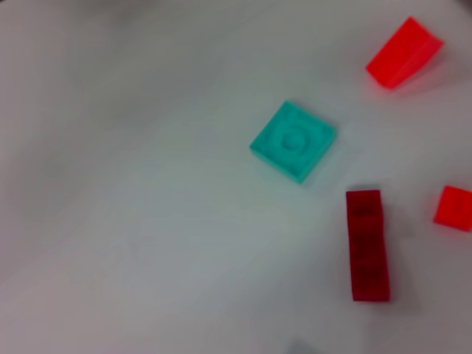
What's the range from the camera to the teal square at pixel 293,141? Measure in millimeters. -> Approximately 232 millimeters
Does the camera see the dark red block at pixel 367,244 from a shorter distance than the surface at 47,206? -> Yes
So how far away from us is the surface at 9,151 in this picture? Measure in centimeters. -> Approximately 28.4 centimeters
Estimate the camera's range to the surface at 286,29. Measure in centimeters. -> Approximately 26.2 centimeters
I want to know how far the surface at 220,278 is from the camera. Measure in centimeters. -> Approximately 22.5 centimeters
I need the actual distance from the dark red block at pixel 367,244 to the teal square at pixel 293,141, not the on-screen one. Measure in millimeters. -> Approximately 63 millimeters
